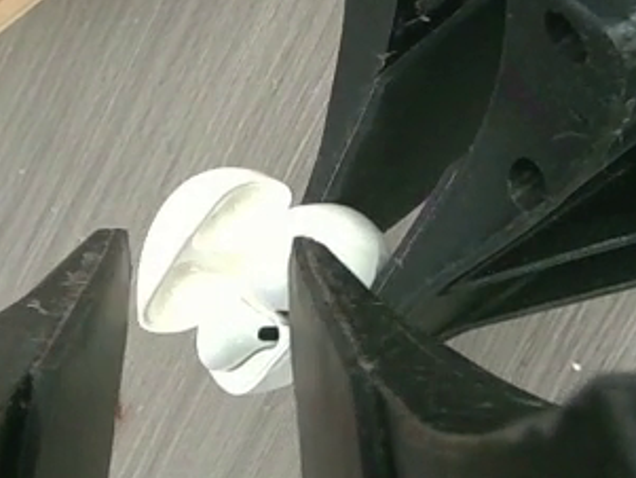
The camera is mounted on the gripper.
farther from camera (point <68, 364> vs point <463, 85>) ... Point <463, 85>
deeper of point <70, 60> and point <531, 163> ... Point <70, 60>
depth diff point <206, 189> - point <628, 15> ... 7.4 centimeters
